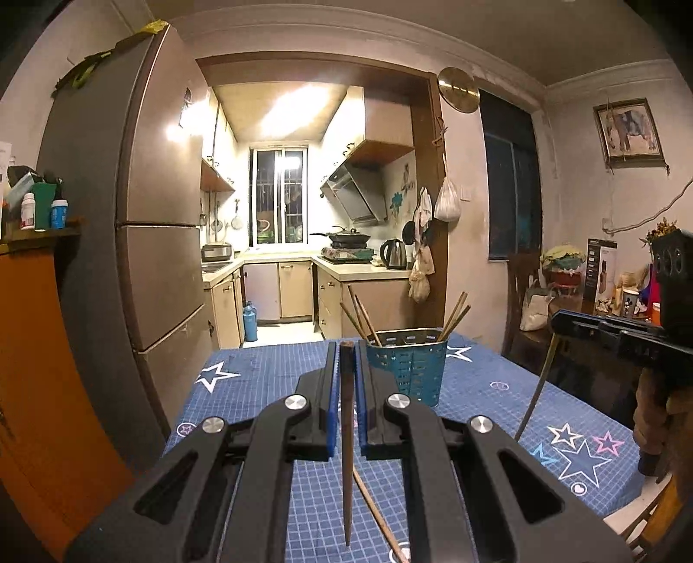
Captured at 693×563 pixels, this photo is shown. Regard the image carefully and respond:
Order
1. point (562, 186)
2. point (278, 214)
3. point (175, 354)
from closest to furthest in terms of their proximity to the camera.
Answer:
point (175, 354) → point (562, 186) → point (278, 214)

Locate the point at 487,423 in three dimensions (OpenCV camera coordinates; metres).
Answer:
(0.042, 0.041, 0.065)

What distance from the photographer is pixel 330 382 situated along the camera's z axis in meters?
0.091

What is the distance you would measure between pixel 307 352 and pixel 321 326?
202.4 centimetres

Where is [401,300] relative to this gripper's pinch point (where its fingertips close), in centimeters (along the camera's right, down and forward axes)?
(36.6, 5.8, 167.4)

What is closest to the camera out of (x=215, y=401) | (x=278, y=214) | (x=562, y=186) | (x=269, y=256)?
(x=215, y=401)

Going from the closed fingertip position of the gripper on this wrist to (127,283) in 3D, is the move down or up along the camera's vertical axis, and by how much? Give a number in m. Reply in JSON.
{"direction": "up", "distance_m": 0.045}

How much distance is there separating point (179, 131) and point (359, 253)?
172.1 cm

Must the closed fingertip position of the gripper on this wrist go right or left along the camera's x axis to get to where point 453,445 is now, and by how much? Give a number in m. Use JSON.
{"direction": "right", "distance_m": 0.031}

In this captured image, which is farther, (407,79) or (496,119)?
(496,119)

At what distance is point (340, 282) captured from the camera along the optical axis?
5.622ft

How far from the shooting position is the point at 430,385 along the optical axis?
17.41 inches

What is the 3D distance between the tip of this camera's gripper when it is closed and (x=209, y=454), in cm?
8.6

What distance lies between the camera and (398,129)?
62.34 inches

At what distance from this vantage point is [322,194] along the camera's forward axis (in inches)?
133.68

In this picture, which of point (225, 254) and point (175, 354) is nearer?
point (175, 354)

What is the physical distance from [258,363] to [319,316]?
2201 mm

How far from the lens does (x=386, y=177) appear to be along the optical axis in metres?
2.221

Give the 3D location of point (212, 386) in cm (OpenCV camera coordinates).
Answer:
(-31.0, 22.7, 52.2)

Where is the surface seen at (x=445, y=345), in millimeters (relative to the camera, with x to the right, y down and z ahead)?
(168, 101, 433)

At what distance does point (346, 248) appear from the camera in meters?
2.339

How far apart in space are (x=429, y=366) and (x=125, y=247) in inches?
30.27

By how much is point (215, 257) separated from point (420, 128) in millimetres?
2503

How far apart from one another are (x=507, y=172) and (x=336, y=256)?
1.578 meters

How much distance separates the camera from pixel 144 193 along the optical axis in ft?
1.858

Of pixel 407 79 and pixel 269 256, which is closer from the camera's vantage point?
pixel 407 79

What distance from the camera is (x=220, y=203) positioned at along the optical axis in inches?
119.37
